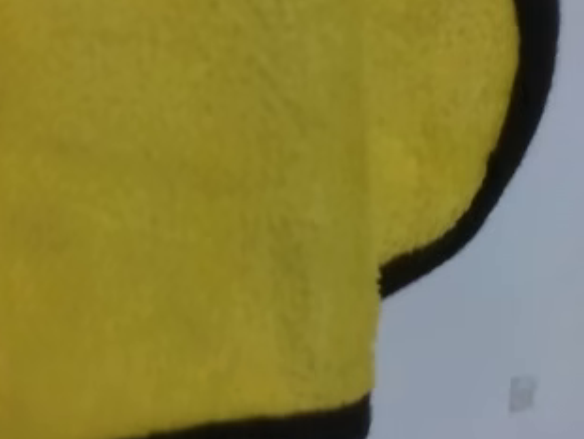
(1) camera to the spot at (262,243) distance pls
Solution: 19.2 centimetres
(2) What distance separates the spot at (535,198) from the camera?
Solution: 22.0 centimetres
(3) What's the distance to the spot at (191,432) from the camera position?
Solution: 18.9 centimetres
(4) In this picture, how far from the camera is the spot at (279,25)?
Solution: 18.2 centimetres
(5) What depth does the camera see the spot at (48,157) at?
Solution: 17.7 centimetres
